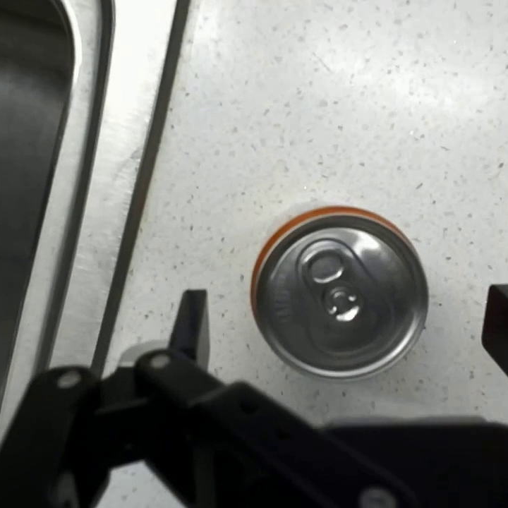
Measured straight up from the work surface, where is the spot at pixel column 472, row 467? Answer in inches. 7.1
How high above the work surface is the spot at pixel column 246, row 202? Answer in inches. 0.0
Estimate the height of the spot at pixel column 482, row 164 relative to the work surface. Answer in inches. 0.0
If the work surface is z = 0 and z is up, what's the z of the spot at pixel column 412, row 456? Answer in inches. 7.0
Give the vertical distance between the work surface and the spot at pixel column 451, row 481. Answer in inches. 7.3
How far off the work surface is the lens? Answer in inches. 10.3
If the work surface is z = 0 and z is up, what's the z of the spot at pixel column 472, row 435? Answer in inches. 6.8
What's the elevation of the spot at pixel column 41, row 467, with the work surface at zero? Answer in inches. 7.3
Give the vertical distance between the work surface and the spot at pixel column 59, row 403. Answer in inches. 6.6
